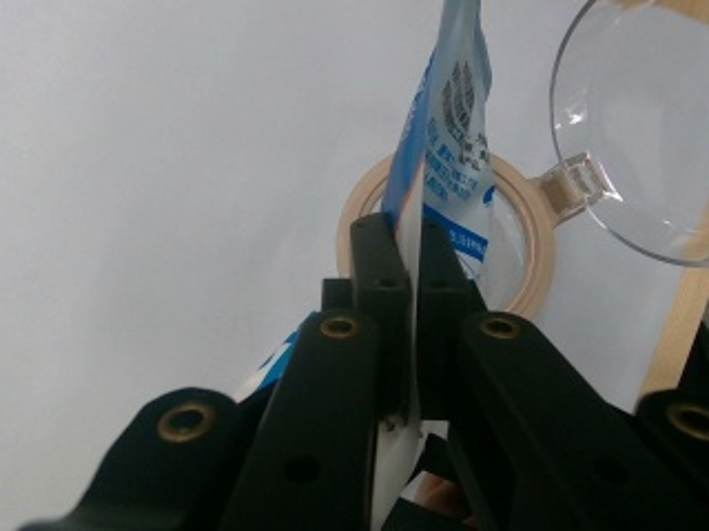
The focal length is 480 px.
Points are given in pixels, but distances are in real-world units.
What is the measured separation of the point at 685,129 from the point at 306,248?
233mm

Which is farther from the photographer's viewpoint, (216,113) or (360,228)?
(216,113)

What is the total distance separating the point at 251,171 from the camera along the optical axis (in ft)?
0.906

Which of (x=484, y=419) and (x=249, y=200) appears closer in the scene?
(x=484, y=419)

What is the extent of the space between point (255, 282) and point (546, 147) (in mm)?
186

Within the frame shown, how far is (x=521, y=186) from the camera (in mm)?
175

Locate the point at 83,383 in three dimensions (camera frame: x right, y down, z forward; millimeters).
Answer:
(-147, 64, 260)

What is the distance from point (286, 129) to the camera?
280 mm

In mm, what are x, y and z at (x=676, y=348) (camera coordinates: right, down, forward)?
(183, 47, 268)

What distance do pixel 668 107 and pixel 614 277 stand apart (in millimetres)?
108

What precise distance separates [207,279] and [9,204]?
0.123m

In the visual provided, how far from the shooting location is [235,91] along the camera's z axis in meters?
0.283

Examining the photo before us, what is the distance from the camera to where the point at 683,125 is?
0.279 metres

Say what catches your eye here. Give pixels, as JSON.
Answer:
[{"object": "tan ring", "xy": [539, 259]}, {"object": "clear round lid", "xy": [690, 122]}, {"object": "blue-and-white printed packet", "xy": [450, 122]}]

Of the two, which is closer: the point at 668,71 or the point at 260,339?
the point at 260,339

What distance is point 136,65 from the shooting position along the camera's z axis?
0.940ft

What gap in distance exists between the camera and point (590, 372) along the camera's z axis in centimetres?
26.3

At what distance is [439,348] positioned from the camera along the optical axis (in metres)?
0.088
